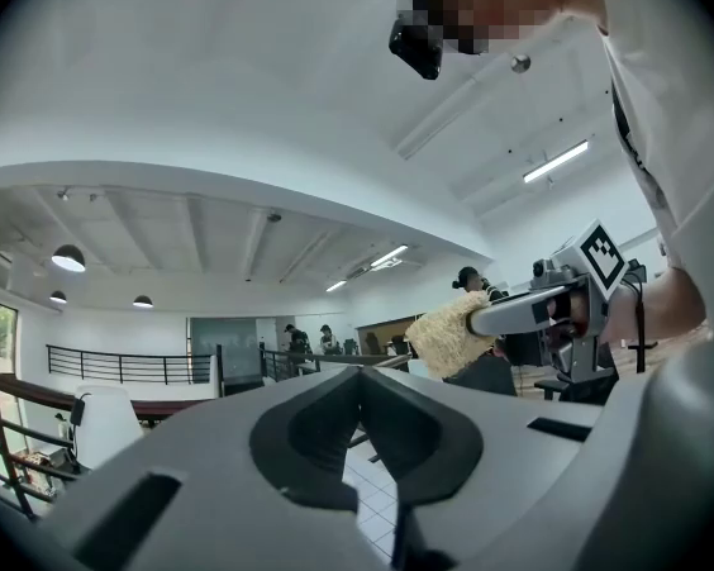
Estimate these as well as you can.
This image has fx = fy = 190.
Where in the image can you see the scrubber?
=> (447,337)
